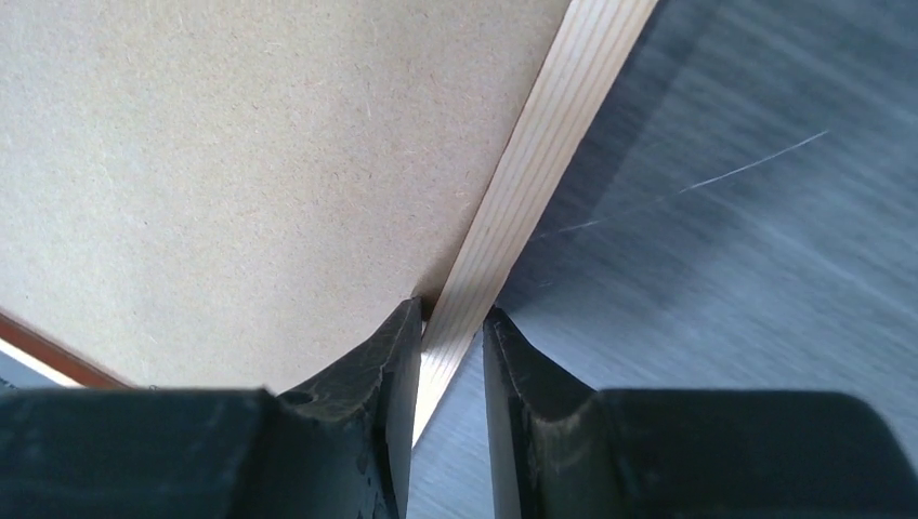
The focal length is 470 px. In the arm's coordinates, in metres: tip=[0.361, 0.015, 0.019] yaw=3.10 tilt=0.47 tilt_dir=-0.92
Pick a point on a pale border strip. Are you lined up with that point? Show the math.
Pale border strip: at (601, 27)
Spot straight below the gripper: (452, 314)
Offset right in the image ≈ 0.034 m
Offset up in the image ≈ 0.082 m
Image right, in the arm's axes = (cos(yaw), sin(yaw)) = (cos(3.10), sin(3.10)) = (-0.999, 0.042)
Image up, in the arm's axes = (-sin(yaw), cos(yaw)) = (-0.042, -0.999)
Move = offset right × image right + offset up × image up = 0.034 × (-0.999, 0.042) + 0.082 × (-0.042, -0.999) = (-0.037, -0.080) m
New position = tip + move = (0.361, 0.015) + (-0.037, -0.080) = (0.324, -0.065) m
Length of the move = √((-0.037)² + (-0.080)²) = 0.088 m
Lined up (within 0.02 m)? 0.088 ≥ 0.02, so no
